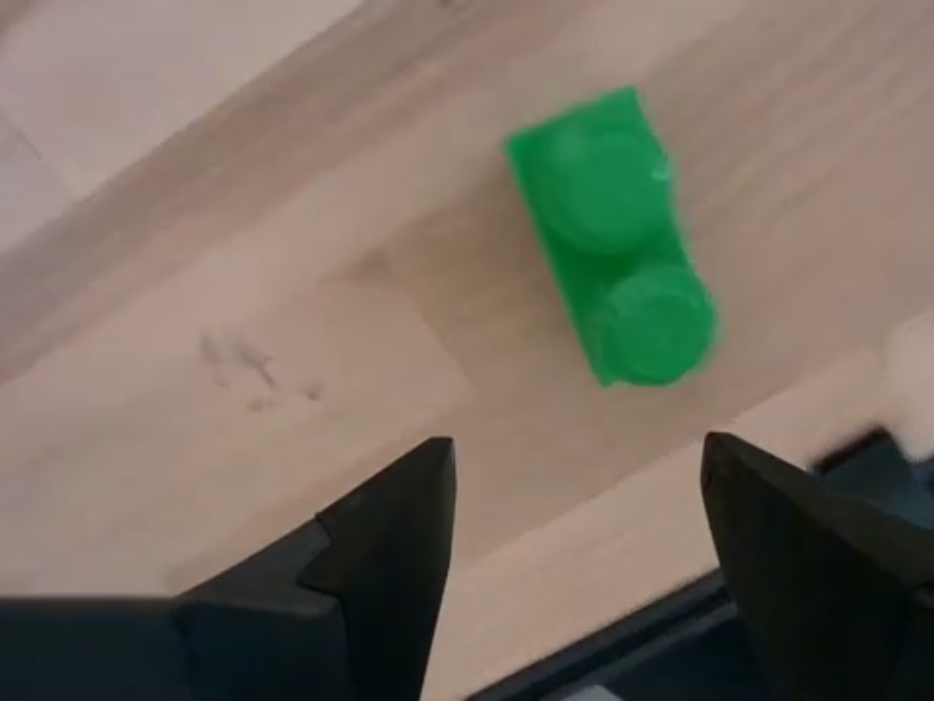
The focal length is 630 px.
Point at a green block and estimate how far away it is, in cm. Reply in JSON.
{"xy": [590, 162], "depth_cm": 12.3}
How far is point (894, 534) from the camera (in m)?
0.07
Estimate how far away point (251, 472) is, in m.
0.18
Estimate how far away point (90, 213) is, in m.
0.15
